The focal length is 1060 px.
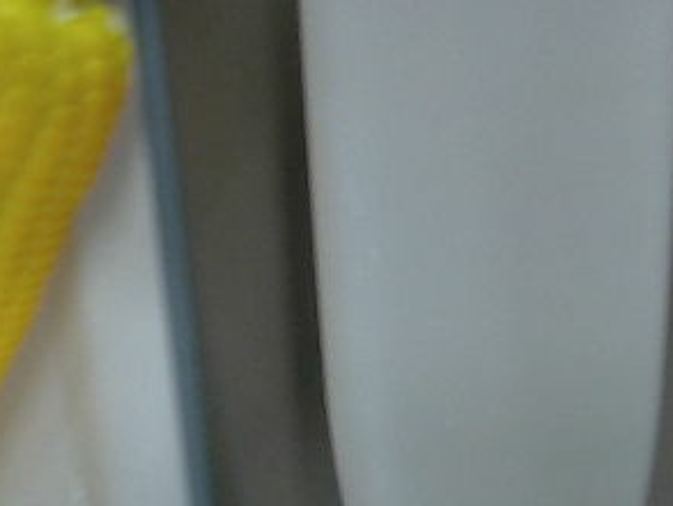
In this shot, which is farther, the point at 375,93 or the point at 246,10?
the point at 246,10

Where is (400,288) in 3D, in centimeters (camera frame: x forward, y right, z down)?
(13.1, 0.8, 0.4)

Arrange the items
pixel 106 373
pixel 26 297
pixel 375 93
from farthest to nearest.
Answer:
pixel 106 373 → pixel 26 297 → pixel 375 93

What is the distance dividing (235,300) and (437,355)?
10.9 centimetres

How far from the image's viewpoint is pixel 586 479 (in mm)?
131

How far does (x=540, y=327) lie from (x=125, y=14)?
12.3 cm

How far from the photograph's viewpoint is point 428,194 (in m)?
0.129

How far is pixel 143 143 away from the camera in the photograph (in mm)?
223

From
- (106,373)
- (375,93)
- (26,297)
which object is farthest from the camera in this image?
(106,373)

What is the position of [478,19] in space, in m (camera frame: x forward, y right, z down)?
(0.125, 0.017, -0.028)

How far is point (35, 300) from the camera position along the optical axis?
21.5 centimetres

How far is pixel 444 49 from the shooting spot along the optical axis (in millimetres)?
126

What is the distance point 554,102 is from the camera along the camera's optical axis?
0.127 meters

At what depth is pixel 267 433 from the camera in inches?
9.50

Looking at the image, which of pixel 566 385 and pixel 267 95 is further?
pixel 267 95

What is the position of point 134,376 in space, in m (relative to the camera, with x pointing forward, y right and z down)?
(0.237, -0.044, 0.027)

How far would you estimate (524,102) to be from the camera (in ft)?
0.415

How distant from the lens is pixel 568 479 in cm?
13.1

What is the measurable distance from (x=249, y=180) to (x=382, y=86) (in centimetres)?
10.2

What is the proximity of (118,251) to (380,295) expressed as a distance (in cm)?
11.2

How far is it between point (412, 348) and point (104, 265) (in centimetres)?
11.7
